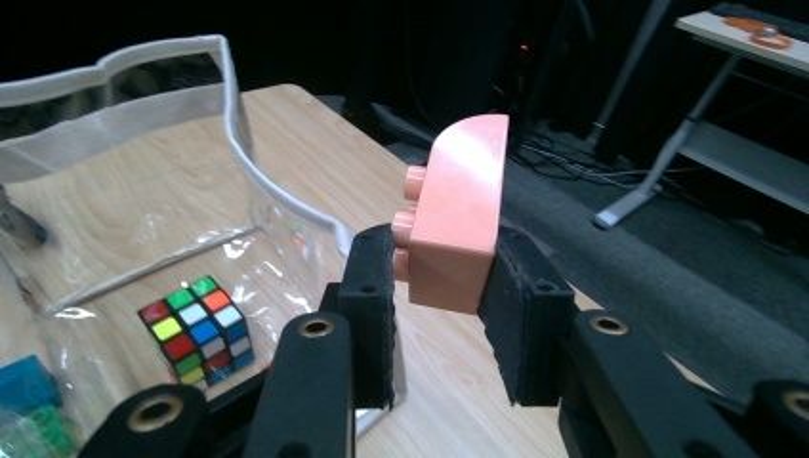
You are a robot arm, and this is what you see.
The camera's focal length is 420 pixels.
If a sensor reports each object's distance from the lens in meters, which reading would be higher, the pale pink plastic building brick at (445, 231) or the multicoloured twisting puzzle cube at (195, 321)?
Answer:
the multicoloured twisting puzzle cube
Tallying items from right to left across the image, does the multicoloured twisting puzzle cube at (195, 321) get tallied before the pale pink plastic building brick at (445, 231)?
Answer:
no
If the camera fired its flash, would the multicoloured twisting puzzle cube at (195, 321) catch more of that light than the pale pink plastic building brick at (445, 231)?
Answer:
no
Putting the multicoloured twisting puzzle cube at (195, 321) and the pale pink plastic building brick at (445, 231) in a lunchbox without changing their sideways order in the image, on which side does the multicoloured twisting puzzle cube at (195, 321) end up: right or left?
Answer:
left
